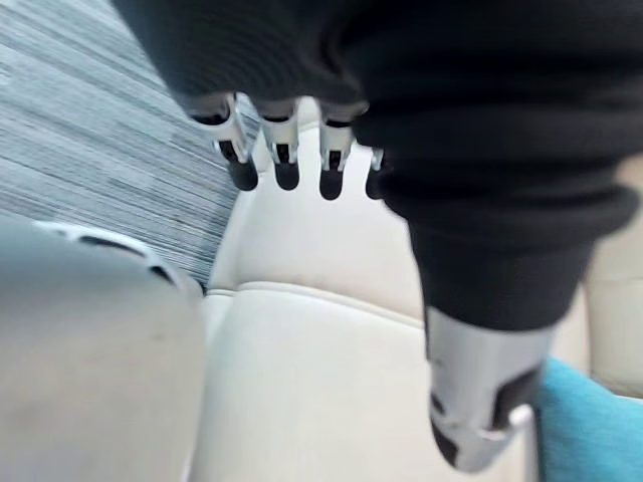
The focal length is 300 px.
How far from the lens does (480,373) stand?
6.1 cm

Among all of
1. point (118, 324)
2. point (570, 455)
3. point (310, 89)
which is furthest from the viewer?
point (570, 455)

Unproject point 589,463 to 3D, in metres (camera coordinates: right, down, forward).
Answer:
(0.273, 0.225, 0.313)

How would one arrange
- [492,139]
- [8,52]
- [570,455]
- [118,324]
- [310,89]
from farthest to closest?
[8,52] > [570,455] > [118,324] > [310,89] > [492,139]

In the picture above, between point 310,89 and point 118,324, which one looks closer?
point 310,89

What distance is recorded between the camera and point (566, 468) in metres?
0.33

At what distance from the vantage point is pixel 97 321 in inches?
7.14

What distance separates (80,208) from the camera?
18.54 inches

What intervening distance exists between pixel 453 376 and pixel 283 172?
0.14m

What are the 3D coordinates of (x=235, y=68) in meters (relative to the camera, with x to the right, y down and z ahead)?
(-0.020, -0.039, 0.066)

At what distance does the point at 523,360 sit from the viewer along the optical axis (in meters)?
0.06

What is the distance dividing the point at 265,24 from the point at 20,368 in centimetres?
20.5

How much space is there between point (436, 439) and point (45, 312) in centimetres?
20.3

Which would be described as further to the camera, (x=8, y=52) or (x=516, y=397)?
(x=8, y=52)

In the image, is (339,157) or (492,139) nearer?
(492,139)

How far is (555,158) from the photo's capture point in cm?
4.0

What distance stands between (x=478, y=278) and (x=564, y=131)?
0.02 metres

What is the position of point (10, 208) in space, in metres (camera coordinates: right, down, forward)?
(-0.454, -0.059, 0.428)

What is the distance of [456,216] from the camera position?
0.05 m

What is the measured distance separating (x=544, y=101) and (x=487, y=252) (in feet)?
0.07

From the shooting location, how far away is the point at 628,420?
312mm

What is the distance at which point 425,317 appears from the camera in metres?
0.07

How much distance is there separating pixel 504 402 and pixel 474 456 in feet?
0.09
